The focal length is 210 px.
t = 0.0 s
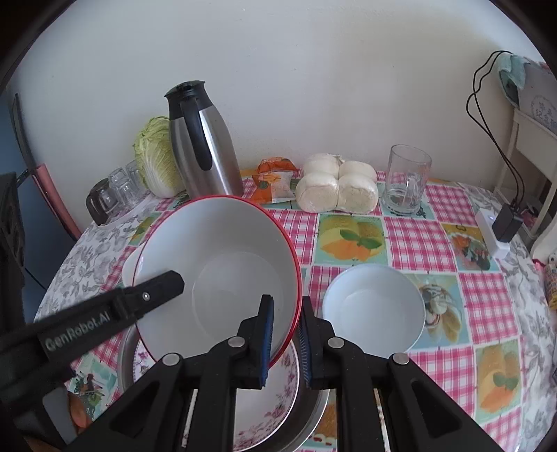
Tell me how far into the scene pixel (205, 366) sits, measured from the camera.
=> ~0.062 meters
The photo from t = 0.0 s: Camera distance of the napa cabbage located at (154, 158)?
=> ~0.398 meters
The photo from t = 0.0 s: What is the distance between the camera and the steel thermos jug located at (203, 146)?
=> ~0.300 meters
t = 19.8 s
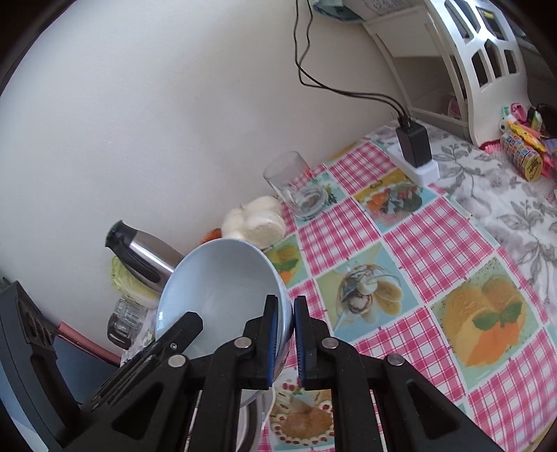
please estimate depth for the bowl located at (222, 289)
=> ~0.170 meters
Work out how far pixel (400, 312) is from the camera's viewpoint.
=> ~0.220 meters
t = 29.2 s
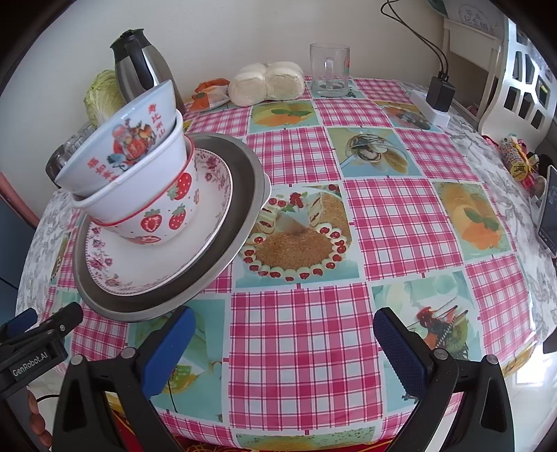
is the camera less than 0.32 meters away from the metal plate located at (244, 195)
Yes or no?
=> Yes
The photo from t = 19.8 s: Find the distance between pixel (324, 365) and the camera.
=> ~0.069 meters
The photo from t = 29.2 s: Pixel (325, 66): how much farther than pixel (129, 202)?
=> ~0.161 meters
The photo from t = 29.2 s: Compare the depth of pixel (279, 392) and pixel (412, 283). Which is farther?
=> Pixel (412, 283)
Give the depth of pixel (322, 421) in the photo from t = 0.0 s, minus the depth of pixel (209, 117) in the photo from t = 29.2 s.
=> -0.191 meters
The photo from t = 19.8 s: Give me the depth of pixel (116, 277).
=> ~0.480 meters
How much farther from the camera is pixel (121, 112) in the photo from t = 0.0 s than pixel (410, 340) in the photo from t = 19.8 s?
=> 0.267 meters
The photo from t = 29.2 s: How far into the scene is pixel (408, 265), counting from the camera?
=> ~0.183 meters
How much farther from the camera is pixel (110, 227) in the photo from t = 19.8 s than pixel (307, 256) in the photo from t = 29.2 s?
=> 0.359 meters
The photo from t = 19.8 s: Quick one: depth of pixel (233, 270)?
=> ~0.167 meters
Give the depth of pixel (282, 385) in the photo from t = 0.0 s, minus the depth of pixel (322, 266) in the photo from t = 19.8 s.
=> -0.157 meters
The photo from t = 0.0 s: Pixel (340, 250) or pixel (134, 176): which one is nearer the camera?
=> Pixel (340, 250)
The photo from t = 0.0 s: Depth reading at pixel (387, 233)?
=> ~0.334 meters
